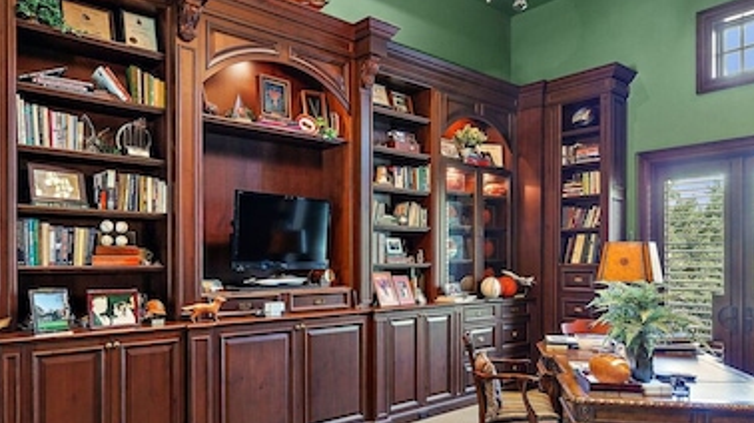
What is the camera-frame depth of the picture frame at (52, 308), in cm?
321.5
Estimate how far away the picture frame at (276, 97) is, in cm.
443.9
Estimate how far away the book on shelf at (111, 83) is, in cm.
349.8
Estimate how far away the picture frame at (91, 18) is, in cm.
350.4
